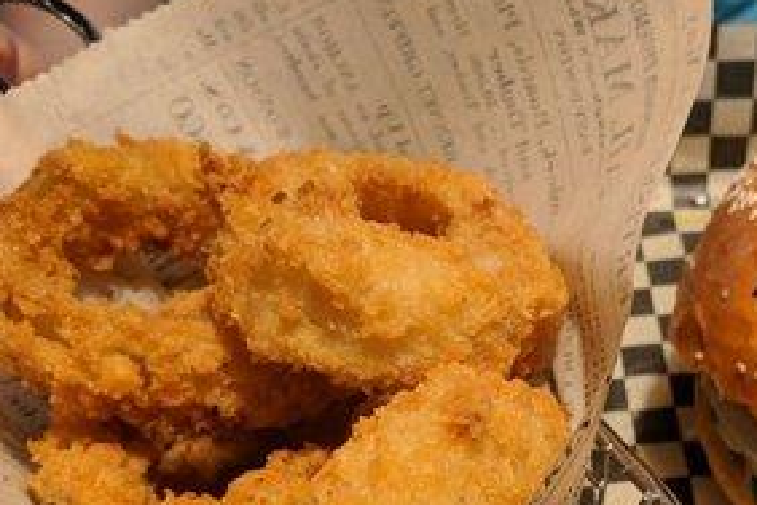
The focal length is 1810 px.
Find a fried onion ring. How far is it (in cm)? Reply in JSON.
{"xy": [114, 334], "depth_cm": 36.6}
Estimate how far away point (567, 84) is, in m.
0.396
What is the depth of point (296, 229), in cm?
35.6
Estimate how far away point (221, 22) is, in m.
0.414
